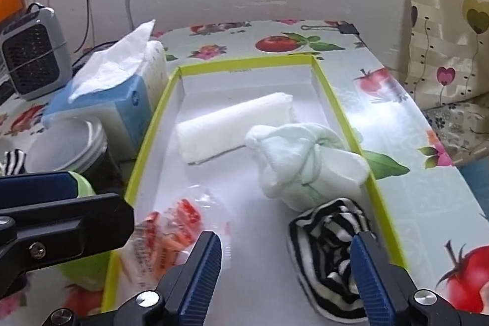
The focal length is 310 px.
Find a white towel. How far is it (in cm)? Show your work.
Location: (206, 136)
Edges: (178, 146), (292, 108)
Span in pixels = √((292 − 178)² + (146 − 108)²) = 120 px
Physical span ≈ 9.7 cm
Depth = focal length × physical span ÷ span in pixels = 310 × 9.7 ÷ 120 = 25.1 cm
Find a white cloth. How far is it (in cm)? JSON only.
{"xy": [305, 165], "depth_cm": 17.4}
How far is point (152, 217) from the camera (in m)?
0.152
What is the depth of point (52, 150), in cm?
17.3
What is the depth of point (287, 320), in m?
0.149
